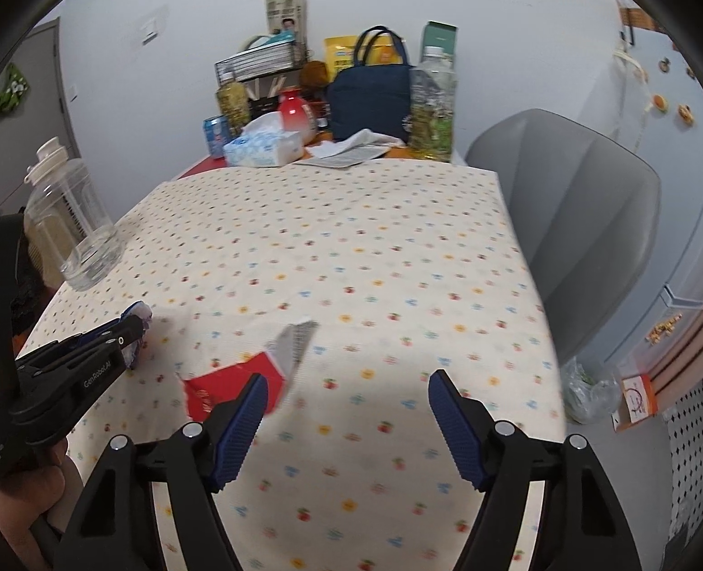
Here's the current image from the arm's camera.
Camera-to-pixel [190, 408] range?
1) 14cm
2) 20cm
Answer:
1
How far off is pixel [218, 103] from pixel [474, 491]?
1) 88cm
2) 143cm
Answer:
1
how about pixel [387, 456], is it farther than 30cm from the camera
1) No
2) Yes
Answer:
1
